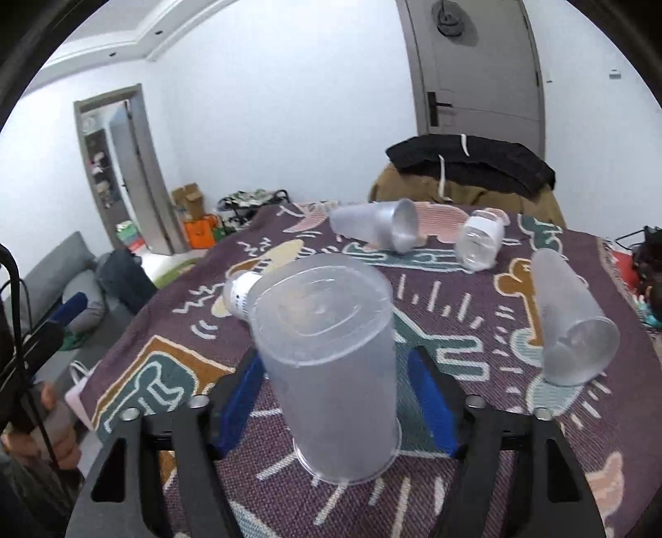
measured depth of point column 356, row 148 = 157.4 cm
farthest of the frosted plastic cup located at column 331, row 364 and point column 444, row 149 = Point column 444, row 149
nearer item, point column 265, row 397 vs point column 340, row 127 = Point column 265, row 397
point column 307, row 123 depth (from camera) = 155.5 cm
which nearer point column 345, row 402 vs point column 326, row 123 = Point column 345, row 402
